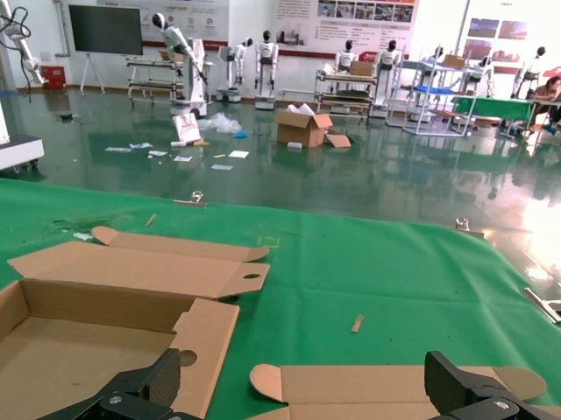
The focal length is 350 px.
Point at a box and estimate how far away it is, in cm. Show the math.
Pixel: (302, 129)
Endpoints: (278, 127), (324, 132)
Size in pixels = sqrt((324 - 278)^2 + (132 - 127)^2) = 46 px
Actual size: about 56.3 cm
Distance from the camera = focal length * actual size / size in pixels = 350 * 56.3 / 46 = 428.4 cm
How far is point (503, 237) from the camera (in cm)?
231.2
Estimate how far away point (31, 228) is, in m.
0.602
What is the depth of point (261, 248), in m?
0.601
